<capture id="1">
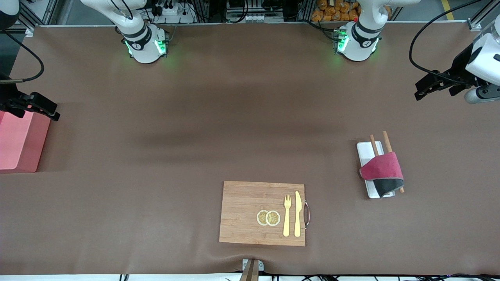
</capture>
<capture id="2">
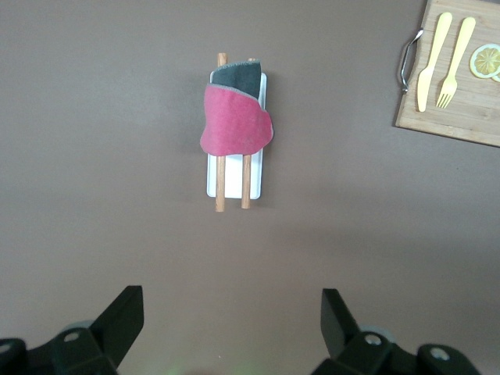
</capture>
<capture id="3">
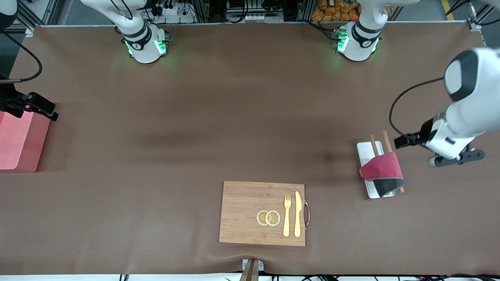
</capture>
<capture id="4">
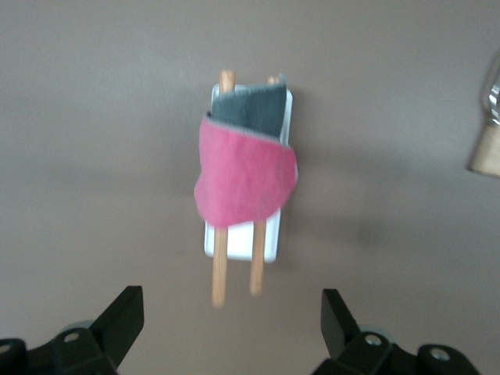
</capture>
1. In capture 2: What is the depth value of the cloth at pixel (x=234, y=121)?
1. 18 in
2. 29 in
1
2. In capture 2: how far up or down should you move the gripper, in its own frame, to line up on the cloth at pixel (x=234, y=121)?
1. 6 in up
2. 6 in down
1
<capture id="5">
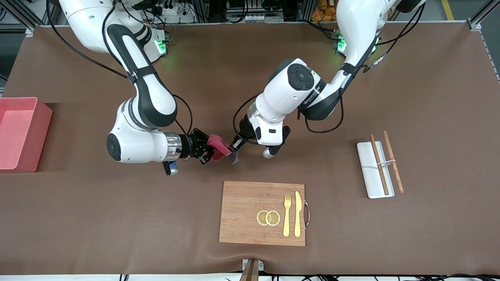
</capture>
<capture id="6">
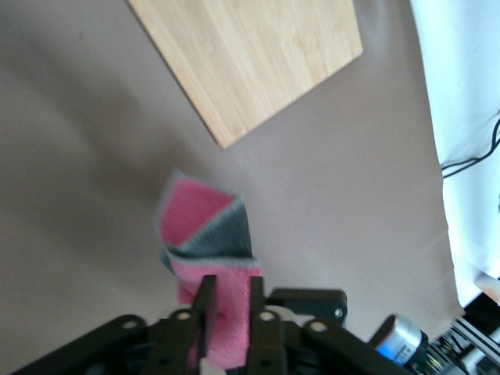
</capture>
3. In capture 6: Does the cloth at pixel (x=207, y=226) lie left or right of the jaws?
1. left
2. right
1
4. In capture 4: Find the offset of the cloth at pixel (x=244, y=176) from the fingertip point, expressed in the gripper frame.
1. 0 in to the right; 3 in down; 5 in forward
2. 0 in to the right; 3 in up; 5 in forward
2
